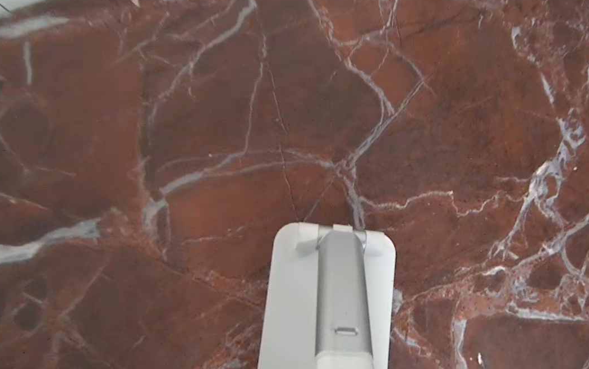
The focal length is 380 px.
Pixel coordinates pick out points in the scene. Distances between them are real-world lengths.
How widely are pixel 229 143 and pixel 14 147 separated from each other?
0.099 metres

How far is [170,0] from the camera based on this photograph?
0.238 meters

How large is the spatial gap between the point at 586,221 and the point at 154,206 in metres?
0.260

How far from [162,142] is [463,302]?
186 mm

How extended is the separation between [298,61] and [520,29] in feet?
0.519

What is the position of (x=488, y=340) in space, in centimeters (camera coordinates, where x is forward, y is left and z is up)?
(20.0, -11.3, -8.5)

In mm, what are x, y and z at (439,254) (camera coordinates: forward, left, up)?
(210, -86, -39)

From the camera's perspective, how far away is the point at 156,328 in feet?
0.663

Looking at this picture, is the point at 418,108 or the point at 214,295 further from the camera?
the point at 418,108

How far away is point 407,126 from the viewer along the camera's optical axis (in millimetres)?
226

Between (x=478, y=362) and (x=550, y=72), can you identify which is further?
(x=550, y=72)

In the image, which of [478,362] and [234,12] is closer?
[478,362]

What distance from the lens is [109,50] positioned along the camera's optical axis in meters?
0.231

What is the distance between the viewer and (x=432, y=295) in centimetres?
20.5

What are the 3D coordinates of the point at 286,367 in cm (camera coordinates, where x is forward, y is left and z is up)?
(19.0, 0.2, -8.5)

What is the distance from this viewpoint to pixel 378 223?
213 mm

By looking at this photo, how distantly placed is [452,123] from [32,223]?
229 millimetres

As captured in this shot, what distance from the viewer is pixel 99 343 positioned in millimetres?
201

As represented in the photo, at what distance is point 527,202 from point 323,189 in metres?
0.131

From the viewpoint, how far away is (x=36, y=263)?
20.8 cm

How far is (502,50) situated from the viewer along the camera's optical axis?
239 mm
